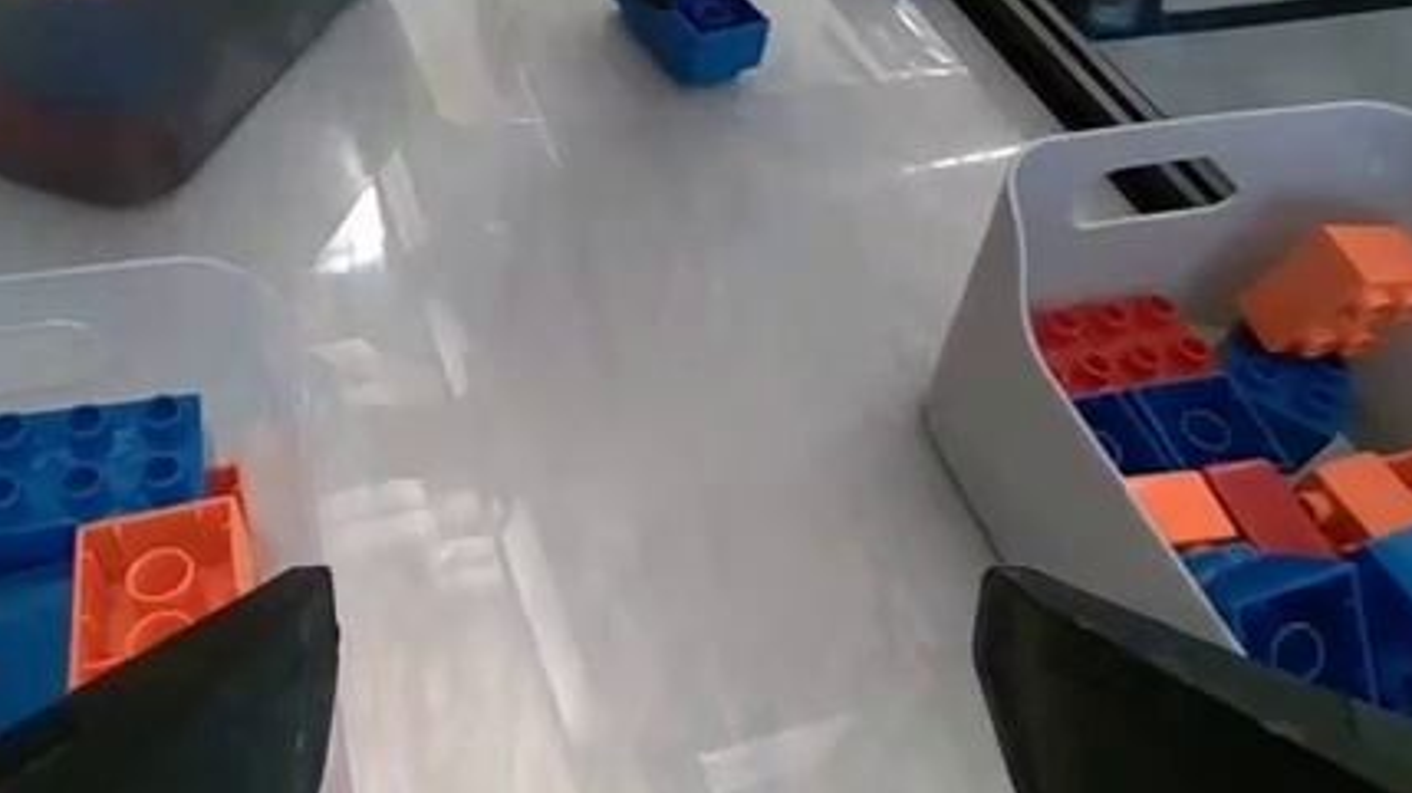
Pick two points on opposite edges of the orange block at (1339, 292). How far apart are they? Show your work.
Actual span ≈ 3.2 cm
Opposite edges: (1308, 245), (1371, 341)
Span in the image = √((1371 − 1308)² + (341 − 245)²) = 115 px
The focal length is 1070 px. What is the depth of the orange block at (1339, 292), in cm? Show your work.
Depth = focal length × actual span ÷ span in the image = 1070 × 3.2 ÷ 115 = 29.8 cm
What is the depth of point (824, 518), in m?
0.29
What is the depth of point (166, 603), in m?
0.21
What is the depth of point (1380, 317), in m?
0.28
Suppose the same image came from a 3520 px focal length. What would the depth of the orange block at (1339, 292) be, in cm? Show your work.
Depth = focal length × actual span ÷ span in the image = 3520 × 3.2 ÷ 115 = 97.9 cm
